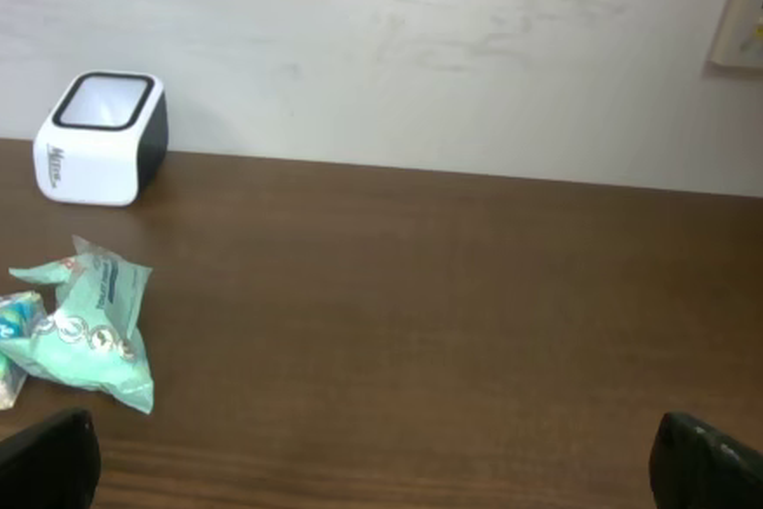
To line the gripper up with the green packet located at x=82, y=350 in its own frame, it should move 15.5cm to the left and 10.9cm down.
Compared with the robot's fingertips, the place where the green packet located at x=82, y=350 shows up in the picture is higher.
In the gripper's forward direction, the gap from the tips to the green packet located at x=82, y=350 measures 17.2cm.
